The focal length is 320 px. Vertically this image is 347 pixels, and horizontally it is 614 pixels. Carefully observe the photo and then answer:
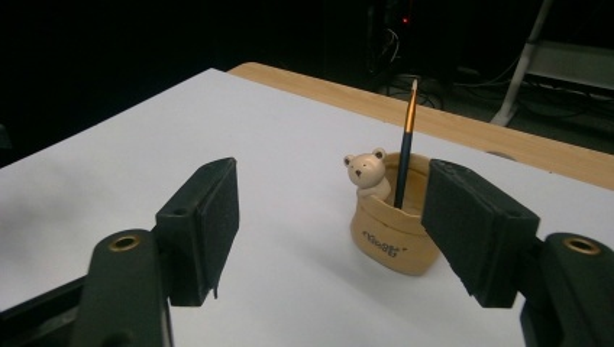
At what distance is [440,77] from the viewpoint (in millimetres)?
1777

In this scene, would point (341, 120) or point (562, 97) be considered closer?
point (341, 120)

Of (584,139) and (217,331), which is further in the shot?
(584,139)

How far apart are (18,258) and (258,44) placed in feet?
4.251

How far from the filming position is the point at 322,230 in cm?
31.4

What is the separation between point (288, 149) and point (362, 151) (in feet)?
0.318

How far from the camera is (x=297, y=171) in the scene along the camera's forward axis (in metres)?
0.385

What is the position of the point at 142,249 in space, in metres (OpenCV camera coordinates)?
(-0.034, 0.016, 0.066)

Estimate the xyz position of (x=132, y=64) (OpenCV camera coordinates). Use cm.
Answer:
(-53.4, -33.5, 96.0)

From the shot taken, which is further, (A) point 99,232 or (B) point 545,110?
(B) point 545,110

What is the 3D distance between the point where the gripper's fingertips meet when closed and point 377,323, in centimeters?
17.6

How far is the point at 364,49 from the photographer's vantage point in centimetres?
154.3

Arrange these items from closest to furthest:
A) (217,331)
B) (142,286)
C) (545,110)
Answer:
(142,286) → (217,331) → (545,110)

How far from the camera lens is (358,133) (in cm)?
43.1

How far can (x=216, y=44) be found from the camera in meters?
1.215

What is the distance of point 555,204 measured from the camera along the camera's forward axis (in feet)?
1.012

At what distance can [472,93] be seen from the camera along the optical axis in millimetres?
1811

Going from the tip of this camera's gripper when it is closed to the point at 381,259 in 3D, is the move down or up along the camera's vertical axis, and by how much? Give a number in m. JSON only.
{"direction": "down", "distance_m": 0.067}

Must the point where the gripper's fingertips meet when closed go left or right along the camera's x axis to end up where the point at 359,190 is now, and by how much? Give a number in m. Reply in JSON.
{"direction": "right", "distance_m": 0.032}

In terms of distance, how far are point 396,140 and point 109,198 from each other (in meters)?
0.366

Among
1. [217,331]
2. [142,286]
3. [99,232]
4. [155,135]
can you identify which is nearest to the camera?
[142,286]

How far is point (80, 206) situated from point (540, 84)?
2125 millimetres

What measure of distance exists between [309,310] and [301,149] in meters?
0.216

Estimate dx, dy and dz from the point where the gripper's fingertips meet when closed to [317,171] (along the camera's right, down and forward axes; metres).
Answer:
(0.005, -0.009, 0.269)

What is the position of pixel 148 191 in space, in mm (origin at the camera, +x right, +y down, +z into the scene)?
(-194, 23, 385)

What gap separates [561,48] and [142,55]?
1586 mm

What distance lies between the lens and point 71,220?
36.0 cm
